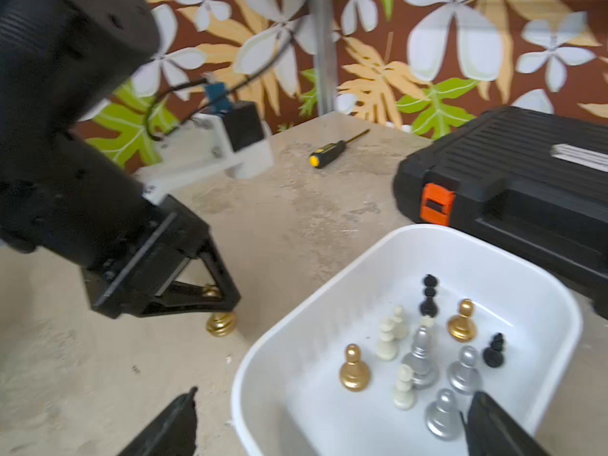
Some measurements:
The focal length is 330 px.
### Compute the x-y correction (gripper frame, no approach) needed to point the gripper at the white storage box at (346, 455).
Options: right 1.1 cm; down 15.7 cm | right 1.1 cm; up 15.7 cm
right 1.1 cm; down 15.7 cm

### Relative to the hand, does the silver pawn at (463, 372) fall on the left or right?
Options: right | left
right

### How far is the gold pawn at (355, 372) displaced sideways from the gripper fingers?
right 2.0 cm

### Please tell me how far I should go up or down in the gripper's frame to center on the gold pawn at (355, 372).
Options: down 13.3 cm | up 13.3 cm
down 13.3 cm

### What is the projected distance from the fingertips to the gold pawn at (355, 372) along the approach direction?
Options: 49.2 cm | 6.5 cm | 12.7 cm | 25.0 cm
12.7 cm

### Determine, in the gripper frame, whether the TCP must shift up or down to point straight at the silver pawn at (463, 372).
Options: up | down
down

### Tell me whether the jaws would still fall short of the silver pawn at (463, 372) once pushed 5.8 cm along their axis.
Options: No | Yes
Yes

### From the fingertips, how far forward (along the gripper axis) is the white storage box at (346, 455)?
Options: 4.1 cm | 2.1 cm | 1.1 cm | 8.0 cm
8.0 cm

